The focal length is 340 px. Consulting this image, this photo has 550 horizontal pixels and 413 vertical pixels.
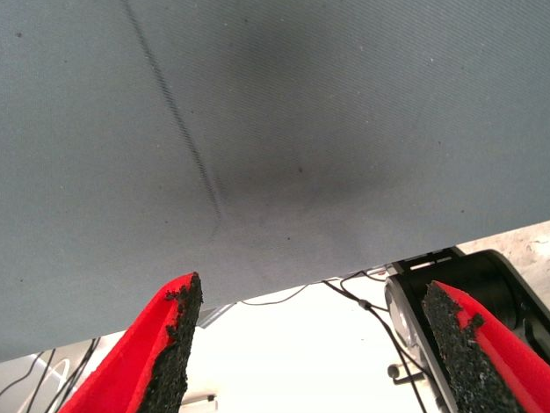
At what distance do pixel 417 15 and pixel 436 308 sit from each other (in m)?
0.12

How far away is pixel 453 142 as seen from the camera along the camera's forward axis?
17.7cm

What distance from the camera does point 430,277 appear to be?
49.9cm

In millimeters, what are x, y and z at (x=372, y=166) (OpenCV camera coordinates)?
(51, -21, 179)

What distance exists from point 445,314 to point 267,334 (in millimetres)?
1595

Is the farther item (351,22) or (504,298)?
(504,298)

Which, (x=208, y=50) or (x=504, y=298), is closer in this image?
(x=208, y=50)

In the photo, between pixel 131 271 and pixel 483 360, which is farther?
pixel 131 271

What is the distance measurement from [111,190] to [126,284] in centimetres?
6.5

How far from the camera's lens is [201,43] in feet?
0.45

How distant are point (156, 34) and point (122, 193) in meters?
0.08

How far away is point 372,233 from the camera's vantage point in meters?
0.20

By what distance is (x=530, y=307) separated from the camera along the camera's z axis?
0.43m

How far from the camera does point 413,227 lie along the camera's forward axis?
0.673ft

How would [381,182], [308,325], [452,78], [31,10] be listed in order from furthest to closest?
1. [308,325]
2. [381,182]
3. [452,78]
4. [31,10]

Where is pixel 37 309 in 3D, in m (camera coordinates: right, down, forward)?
(-0.145, 0.063, 0.209)

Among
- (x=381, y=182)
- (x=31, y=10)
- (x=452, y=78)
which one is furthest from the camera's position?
(x=381, y=182)

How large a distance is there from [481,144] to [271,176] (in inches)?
4.48

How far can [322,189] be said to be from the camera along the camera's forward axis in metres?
0.18

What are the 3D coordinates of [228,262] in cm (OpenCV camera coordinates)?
(-2.7, 3.3, 20.5)

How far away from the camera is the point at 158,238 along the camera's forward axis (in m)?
0.19

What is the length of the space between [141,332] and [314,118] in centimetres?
12.2

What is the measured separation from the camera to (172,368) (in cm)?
7.2
